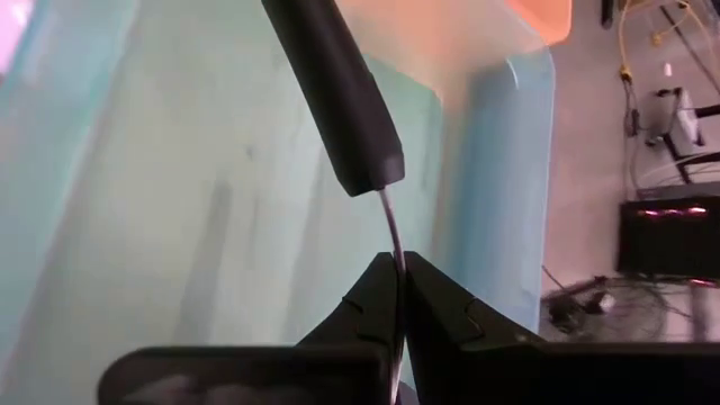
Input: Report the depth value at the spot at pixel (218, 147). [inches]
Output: 6.0 in
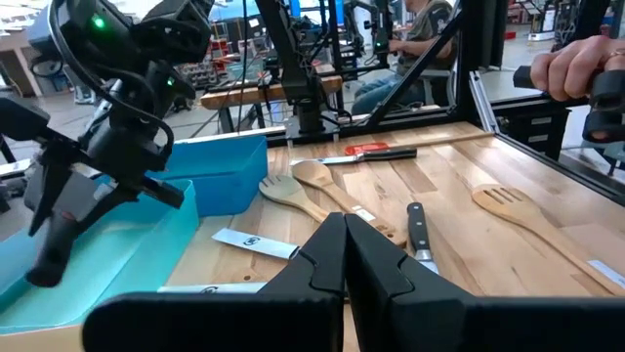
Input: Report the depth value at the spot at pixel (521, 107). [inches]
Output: 29.2 in
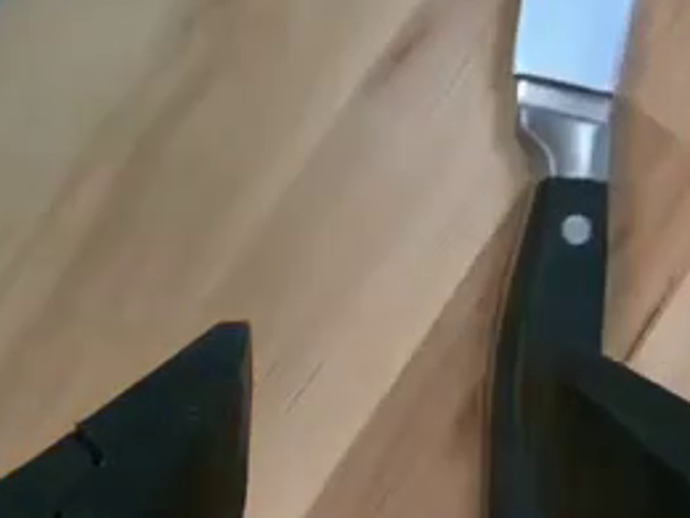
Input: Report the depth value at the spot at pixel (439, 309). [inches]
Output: 7.6 in
